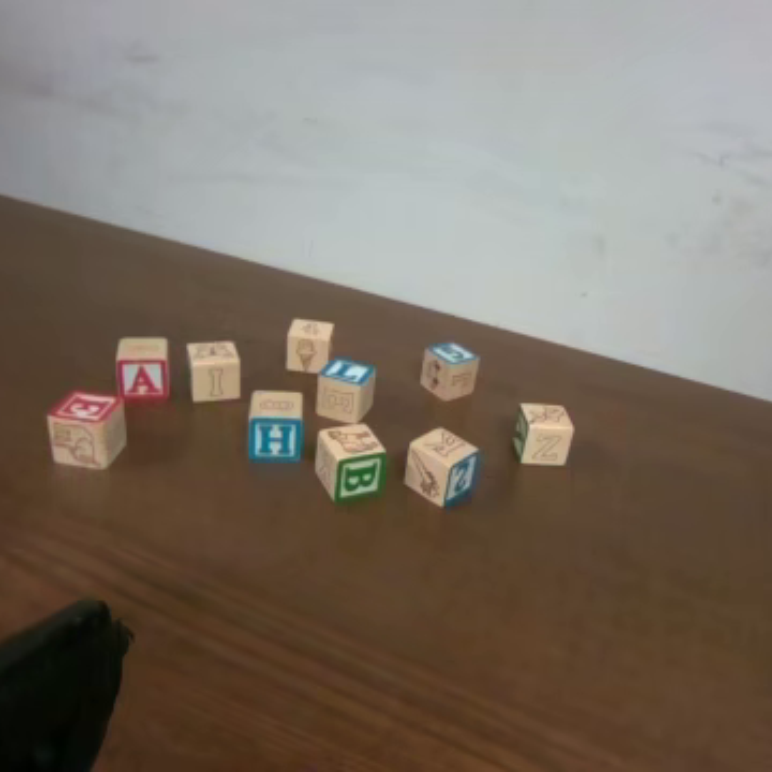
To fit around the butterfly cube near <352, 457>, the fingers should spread 4.1 cm.
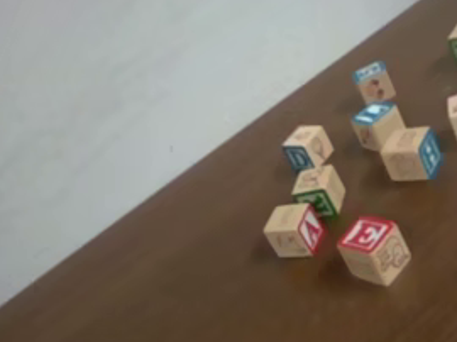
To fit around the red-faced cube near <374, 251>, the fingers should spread 4.2 cm.
